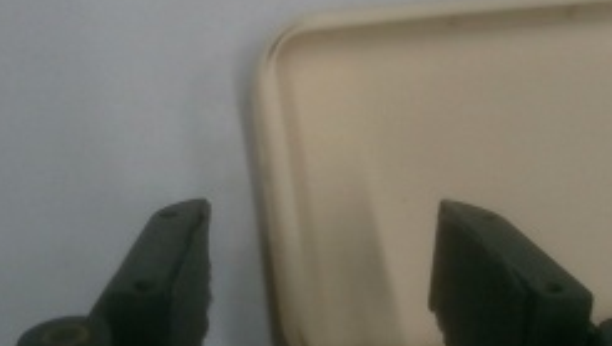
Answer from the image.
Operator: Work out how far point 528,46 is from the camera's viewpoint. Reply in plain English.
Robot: Point 528,46 is at a depth of 143 mm.
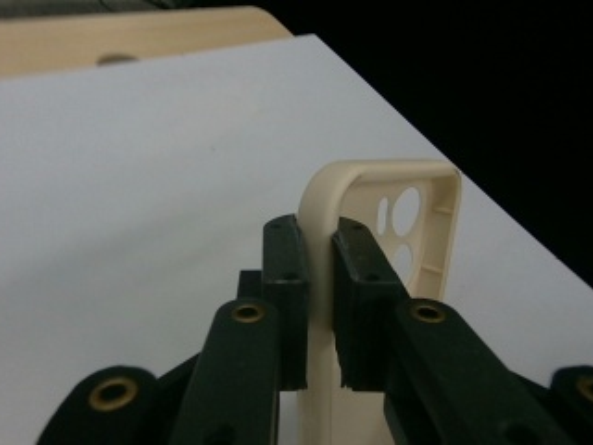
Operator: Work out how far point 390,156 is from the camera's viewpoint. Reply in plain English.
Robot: Point 390,156 is at a depth of 409 mm.
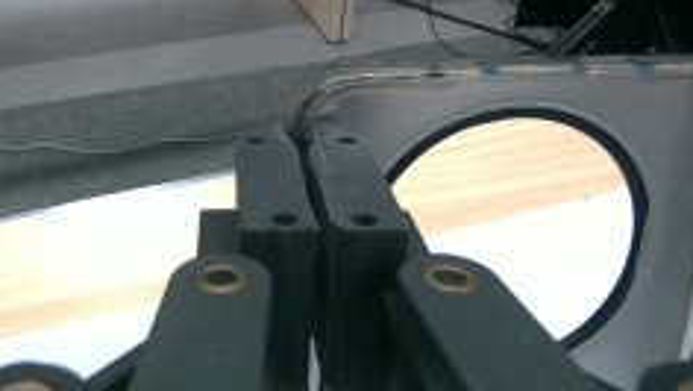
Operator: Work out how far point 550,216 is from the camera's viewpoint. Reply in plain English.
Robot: Point 550,216 is at a depth of 374 mm.
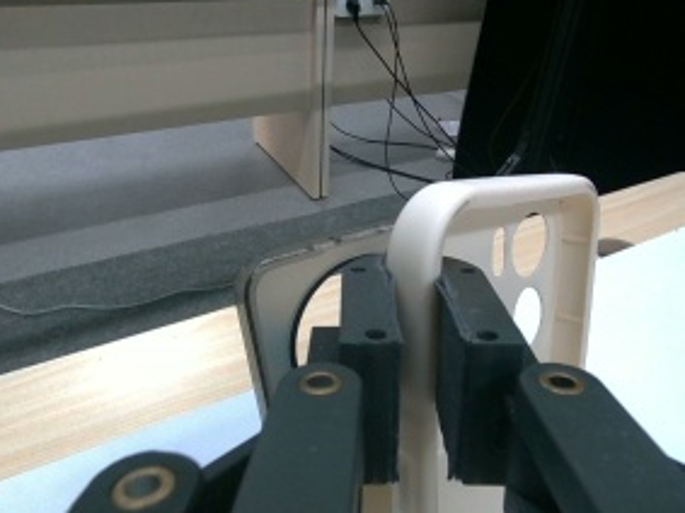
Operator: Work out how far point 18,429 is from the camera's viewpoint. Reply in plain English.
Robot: Point 18,429 is at a depth of 307 mm.
